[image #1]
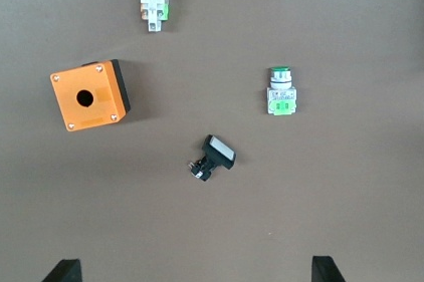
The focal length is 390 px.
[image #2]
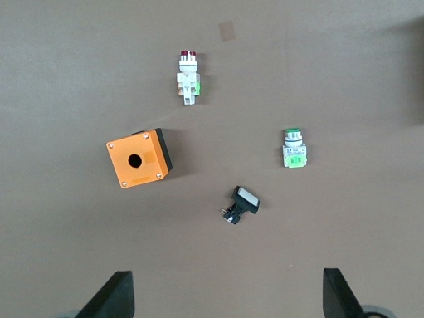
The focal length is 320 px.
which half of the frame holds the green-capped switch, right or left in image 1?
Right
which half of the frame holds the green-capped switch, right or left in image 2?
Right
